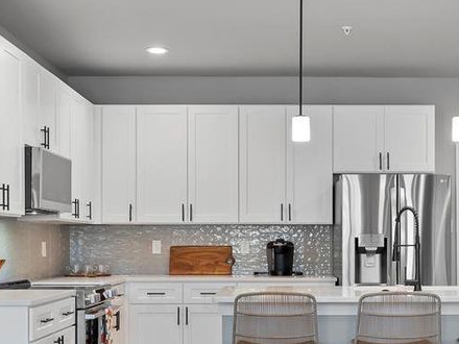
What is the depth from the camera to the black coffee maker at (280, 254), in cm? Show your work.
Edges: (280, 238), (280, 276)
Real size across the line of sight ≈ 33.9 cm
Size in pixels = 276 − 238 = 38 px
Focal length ≈ 680 px
Distance from the camera = focal length × real size / size in pixels = 680 × 33.9 / 38 = 606.6 cm
